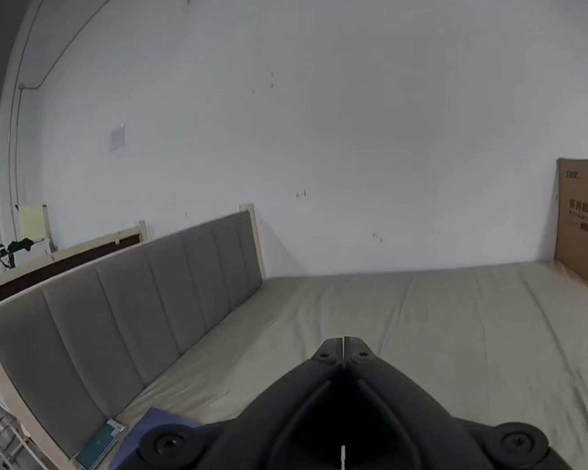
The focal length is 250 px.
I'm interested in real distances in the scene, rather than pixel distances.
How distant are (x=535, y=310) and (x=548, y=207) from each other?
2.031 feet

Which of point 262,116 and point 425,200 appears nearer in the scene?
point 425,200

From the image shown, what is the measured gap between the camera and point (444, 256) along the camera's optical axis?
3.260ft

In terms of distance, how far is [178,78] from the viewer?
4.122ft

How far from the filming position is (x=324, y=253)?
46.75 inches

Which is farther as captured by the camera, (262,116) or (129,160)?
(129,160)

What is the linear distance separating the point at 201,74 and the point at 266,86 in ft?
1.479

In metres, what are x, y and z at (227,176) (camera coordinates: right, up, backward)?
(-0.349, 0.297, -1.272)

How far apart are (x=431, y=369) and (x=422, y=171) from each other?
792 mm

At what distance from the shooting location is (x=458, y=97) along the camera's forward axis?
81.7 cm

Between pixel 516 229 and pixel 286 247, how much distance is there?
3.635ft

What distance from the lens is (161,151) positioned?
55.01 inches

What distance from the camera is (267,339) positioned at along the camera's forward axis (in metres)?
0.747

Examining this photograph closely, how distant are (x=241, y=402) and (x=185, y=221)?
3.805 feet

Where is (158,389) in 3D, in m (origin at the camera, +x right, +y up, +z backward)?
(-0.382, -0.403, -0.548)

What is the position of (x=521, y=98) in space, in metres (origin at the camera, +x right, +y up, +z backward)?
(0.969, 0.627, -0.695)

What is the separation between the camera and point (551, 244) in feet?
2.555

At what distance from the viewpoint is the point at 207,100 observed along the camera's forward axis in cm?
121.9

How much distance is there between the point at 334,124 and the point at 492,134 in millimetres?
701

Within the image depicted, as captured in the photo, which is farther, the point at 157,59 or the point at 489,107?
the point at 157,59

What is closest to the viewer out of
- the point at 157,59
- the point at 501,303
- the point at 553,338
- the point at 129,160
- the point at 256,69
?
the point at 553,338

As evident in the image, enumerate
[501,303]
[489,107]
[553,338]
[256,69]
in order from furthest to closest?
[256,69] → [489,107] → [501,303] → [553,338]

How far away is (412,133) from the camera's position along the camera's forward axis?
929mm
